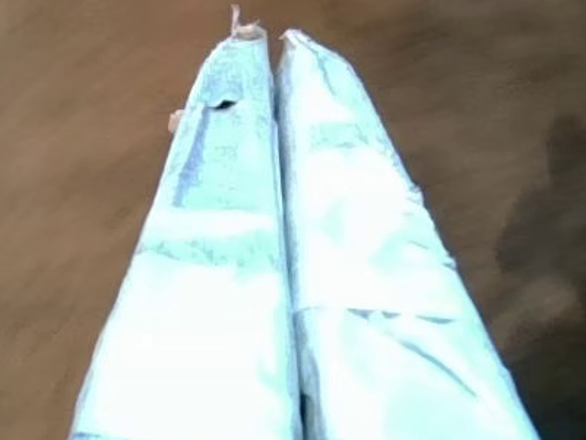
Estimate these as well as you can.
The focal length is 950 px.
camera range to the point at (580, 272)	661mm.
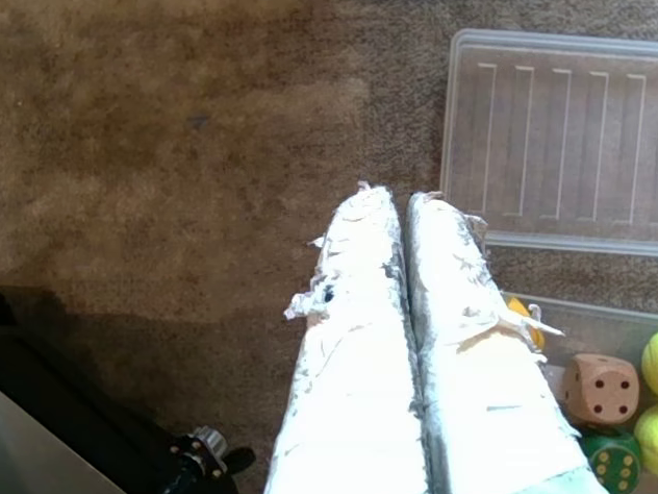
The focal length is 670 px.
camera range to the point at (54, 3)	603mm.
